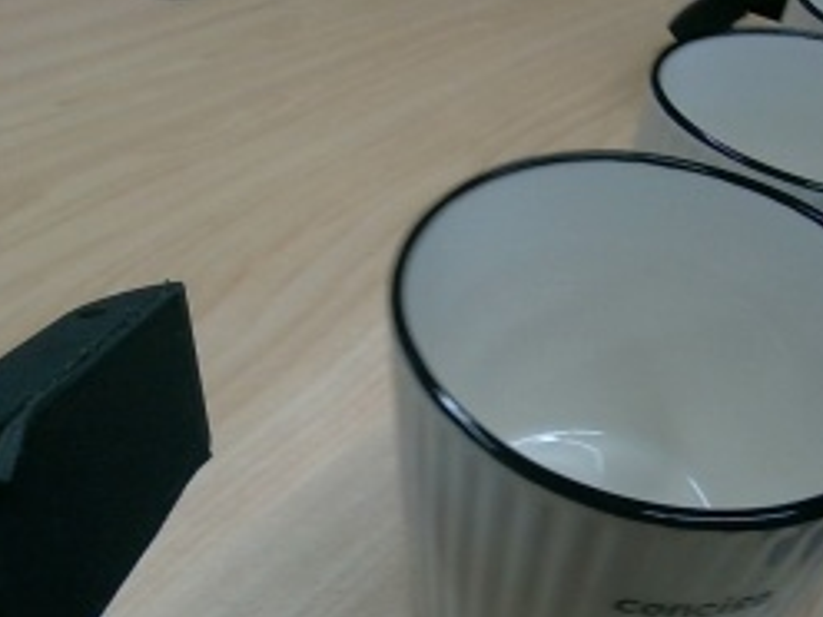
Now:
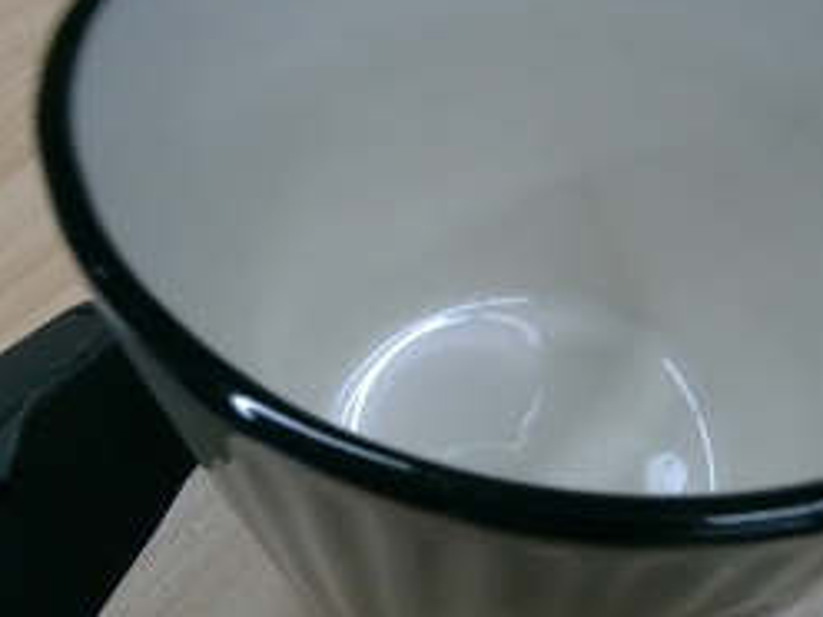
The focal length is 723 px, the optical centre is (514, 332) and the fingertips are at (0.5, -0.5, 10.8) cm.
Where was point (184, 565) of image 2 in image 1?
[335, 614]
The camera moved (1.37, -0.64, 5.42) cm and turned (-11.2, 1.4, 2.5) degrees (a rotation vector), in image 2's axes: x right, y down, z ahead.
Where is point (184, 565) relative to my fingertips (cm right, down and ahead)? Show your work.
Same point in image 1: (335, 614)
Lens distortion: small
Corrected for the turn = (335, 614) rotated by (11.2, -1.4, -2.5) degrees = (335, 469)
Parallax in x = 335 − 184 = 151 px
Pixels from centre = 335 − 514 = -179 px
Depth = (focal length × move right − pixels from centre × move ahead) / parallax = (723 × 1.37 − (-179) × 5.42) / 151 = (990.51 − (-970.18)) / 151 = 1960.69 / 151 = 13.0 cm
Right of the camera = (x − centre x) × depth / focal length = (184 − 514) × 13.0 / 723 = -5.9 cm
Down from the camera = (y − centre y) × depth / focal length = (565 − 332) × 13.0 / 723 = 4.2 cm
From the fingertips = (right, down, depth) − fingertips = (-5.9, 4.2, 13.0) − (0.5, -0.5, 10.8) = (-6.4, 4.7, 2.2) cm
Would the fingertips close on that exact spot? no
